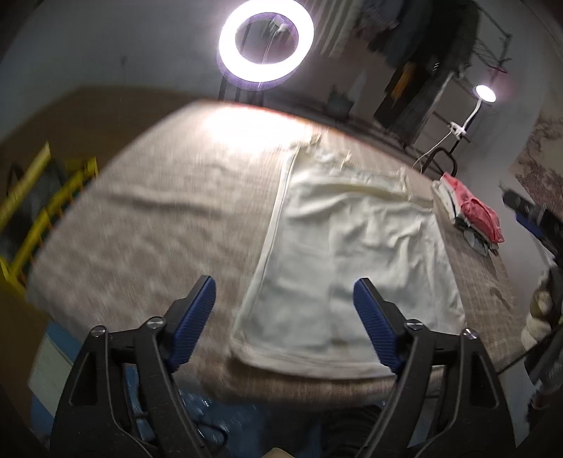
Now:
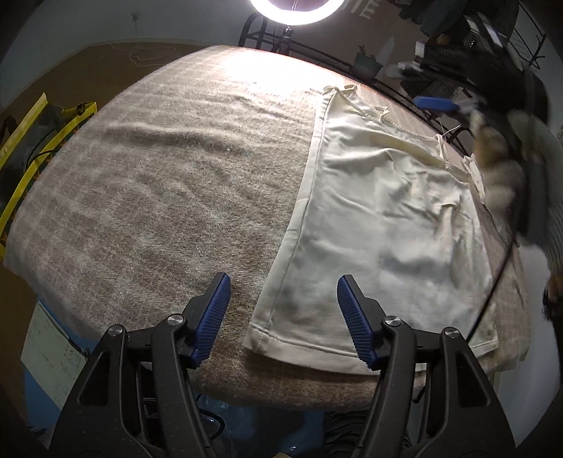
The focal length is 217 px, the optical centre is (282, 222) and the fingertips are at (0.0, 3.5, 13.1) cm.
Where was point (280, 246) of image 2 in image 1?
[249, 287]
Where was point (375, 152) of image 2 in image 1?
[332, 201]
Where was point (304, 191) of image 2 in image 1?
[267, 244]
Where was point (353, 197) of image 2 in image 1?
[309, 245]
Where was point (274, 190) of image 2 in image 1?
[245, 245]
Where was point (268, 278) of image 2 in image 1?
[241, 308]
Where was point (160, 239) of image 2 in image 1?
[165, 284]
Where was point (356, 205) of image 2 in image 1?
[311, 252]
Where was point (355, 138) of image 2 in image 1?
[315, 190]
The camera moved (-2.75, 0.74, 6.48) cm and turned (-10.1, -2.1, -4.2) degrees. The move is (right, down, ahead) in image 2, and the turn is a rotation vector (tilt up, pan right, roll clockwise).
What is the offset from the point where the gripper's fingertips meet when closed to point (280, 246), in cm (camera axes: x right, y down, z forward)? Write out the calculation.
In image 1: (249, 287)
Lens distortion: too large to triangulate
Depth by eye ≈ 16.2 cm
Right of the camera = (x - centre x) * depth / focal length = (280 - 282) * 16.2 / 217 = -0.1 cm
Down from the camera = (y - centre y) * depth / focal length = (246 - 222) * 16.2 / 217 = 1.8 cm
From the fingertips = (right, down, depth) - fingertips = (-0.1, 1.8, 16.2) - (0.0, 3.5, 13.1) = (-0.1, -1.7, 3.1) cm
Between the fingers? no
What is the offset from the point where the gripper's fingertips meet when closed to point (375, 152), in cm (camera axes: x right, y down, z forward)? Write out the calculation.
In image 1: (332, 201)
Lens distortion: too large to triangulate
Depth by eye ≈ 25.3 cm
Right of the camera ≈ 12.1 cm
Down from the camera ≈ -9.0 cm
From the fingertips = (right, down, depth) - fingertips = (12.1, -9.0, 25.3) - (0.0, 3.5, 13.1) = (12.1, -12.5, 12.2) cm
Between the fingers? no
